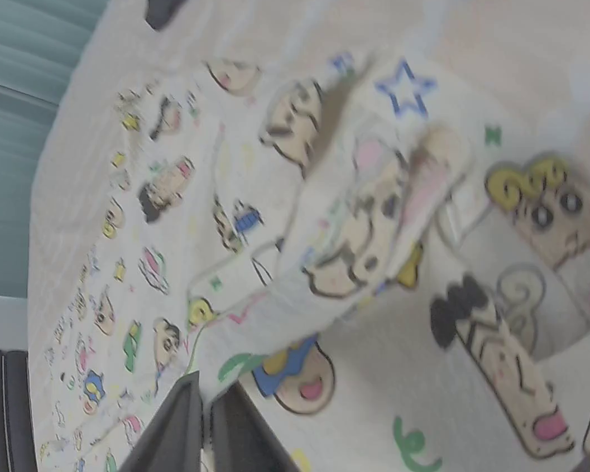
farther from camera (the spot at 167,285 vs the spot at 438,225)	the spot at 167,285
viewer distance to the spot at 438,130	4.8 in
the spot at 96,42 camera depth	25.8 in
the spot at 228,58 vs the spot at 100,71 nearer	the spot at 228,58
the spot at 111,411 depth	8.5 in
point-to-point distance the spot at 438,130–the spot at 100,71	28.4 in
